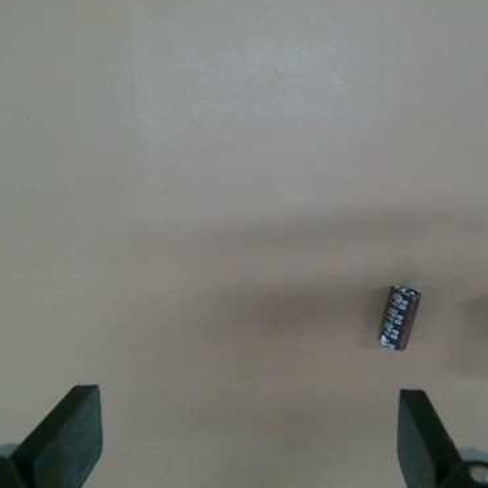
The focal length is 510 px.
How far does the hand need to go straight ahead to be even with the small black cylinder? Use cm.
34.7cm
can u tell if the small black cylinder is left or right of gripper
right
